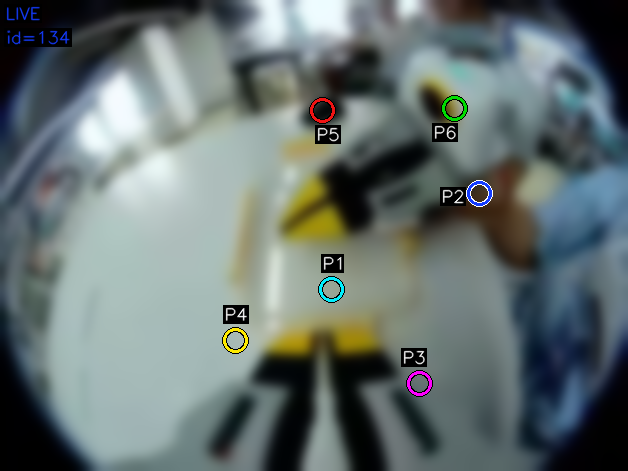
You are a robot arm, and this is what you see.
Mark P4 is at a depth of 136 mm.
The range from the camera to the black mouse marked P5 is 317 mm.
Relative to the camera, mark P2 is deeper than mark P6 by 61 mm.
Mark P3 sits 99 mm from the camera.
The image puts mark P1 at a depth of 151 mm.
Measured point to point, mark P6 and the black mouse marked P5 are 298 mm apart.
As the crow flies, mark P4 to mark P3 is 137 mm.
